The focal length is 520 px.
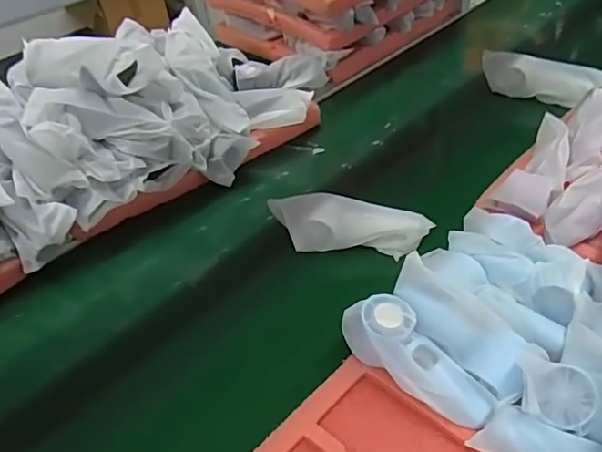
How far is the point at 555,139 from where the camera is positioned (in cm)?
68.4

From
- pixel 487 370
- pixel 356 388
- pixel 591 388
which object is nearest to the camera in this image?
pixel 591 388

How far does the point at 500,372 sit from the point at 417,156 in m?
0.883

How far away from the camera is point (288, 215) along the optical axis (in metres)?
0.672

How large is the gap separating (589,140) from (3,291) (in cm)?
78.9

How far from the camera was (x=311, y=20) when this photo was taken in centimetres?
102.1

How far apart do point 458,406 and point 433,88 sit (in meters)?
0.790

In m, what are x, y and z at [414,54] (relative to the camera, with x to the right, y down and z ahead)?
(0.280, -0.405, 1.297)

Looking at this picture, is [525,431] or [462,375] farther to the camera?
[462,375]

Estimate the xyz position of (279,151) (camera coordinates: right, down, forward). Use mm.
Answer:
(-30, -115, 876)

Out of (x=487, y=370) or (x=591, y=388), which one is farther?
(x=487, y=370)

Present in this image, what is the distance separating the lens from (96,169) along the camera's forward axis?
0.727m

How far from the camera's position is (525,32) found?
83.94 inches

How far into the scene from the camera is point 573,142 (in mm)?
711

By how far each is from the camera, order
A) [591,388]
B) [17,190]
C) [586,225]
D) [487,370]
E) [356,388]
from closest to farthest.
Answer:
[591,388] < [487,370] < [356,388] < [586,225] < [17,190]

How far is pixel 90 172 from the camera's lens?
0.721m

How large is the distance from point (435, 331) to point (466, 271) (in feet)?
0.282

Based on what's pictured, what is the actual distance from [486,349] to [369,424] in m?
0.133

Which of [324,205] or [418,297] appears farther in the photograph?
[324,205]

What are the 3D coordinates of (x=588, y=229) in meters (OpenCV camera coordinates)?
(0.349, 0.004, 0.605)

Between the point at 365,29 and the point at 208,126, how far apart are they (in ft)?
1.289

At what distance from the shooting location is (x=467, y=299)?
50.7 centimetres

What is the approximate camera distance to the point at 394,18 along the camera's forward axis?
1091mm
